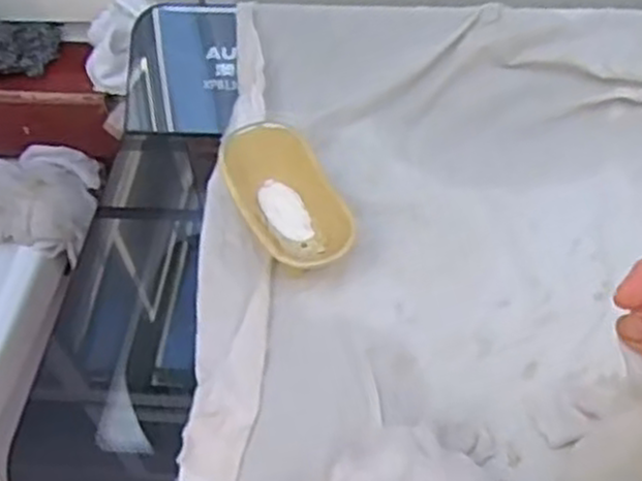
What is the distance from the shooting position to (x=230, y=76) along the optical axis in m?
0.780

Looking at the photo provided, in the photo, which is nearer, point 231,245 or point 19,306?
point 231,245

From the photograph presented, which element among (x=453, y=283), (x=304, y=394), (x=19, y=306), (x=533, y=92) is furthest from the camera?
(x=19, y=306)

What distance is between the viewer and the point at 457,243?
2.171ft

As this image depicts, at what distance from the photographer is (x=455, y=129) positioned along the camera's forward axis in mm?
724

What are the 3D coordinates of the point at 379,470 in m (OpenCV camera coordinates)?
(0.032, 0.123, 0.428)

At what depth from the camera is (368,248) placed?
2.148ft

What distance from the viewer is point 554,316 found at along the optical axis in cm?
60.4

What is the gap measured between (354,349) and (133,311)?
8.18 inches

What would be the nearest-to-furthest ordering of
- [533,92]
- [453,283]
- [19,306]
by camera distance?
1. [453,283]
2. [533,92]
3. [19,306]

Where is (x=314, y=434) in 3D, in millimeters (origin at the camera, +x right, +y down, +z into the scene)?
(-4, 133, 551)

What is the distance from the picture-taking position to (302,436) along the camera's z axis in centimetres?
55.0

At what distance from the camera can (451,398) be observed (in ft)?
1.861

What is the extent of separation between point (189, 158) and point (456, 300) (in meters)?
0.311

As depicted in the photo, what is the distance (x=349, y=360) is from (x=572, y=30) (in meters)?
0.384

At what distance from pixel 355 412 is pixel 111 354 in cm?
21.0

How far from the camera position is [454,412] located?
1.836ft

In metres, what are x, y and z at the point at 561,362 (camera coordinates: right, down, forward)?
(0.173, 0.088, 0.577)

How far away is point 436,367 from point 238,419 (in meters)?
0.148

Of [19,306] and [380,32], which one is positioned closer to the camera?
[380,32]

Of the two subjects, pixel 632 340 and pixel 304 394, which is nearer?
pixel 632 340

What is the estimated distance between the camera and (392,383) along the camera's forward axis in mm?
576

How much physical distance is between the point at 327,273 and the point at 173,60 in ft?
0.943
